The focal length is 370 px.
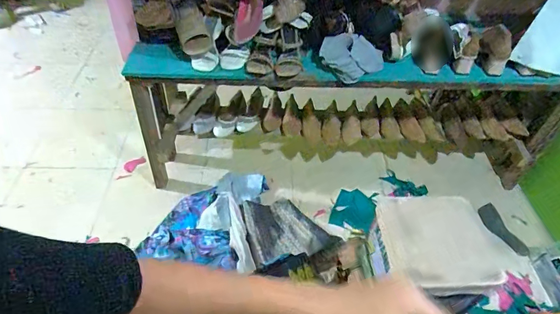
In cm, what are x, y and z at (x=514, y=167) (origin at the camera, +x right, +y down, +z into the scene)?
(97.1, 4.4, 153.8)

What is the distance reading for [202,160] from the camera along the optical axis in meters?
1.808

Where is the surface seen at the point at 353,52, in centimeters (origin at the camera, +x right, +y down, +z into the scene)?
(23.2, -32.8, 116.4)

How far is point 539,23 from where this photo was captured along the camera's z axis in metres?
1.070

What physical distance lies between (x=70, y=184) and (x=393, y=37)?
58.22 inches

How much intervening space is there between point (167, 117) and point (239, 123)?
304mm

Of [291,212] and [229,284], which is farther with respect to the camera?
[291,212]

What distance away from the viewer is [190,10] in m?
1.222

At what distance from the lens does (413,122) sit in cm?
159.6

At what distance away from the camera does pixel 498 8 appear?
1088 mm

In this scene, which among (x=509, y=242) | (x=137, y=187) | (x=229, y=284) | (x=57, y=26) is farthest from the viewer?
(x=57, y=26)

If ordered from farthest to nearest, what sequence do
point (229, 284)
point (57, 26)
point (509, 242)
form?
point (57, 26) > point (509, 242) > point (229, 284)

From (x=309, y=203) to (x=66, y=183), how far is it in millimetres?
1097

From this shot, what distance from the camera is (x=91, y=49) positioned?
6.657 feet

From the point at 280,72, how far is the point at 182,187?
2.516 feet

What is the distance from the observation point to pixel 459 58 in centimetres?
109.6

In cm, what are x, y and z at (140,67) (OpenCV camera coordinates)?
(-42.8, -27.3, 113.6)

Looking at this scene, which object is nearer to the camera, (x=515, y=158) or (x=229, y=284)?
(x=229, y=284)

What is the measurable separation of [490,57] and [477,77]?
0.065 meters

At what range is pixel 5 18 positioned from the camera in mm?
2239

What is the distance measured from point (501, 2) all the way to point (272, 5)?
2.212ft

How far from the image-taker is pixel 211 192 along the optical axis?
5.005ft

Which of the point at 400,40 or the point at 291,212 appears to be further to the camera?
the point at 291,212
